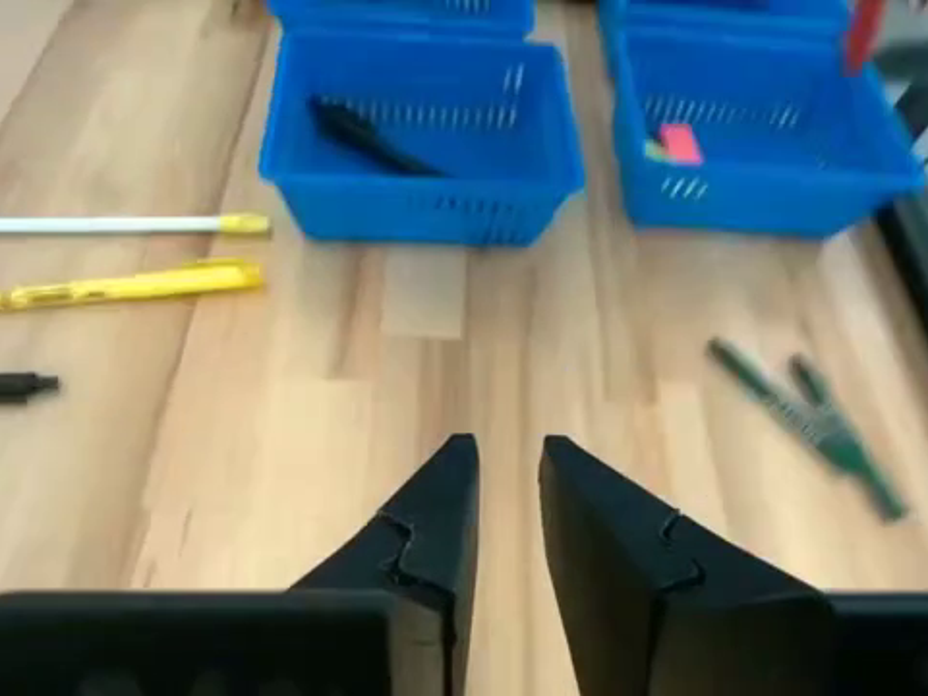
Q: Taking x as the pixel column, increasing rightward, which object would argmin over x return: the pink eraser seen at (675, 142) or the black pen seen at (368, 132)?
A: the black pen
Q: Moving a pointer rightward across the image, is the black pen seen at (368, 132) reached after the pink eraser seen at (675, 142)?
A: no
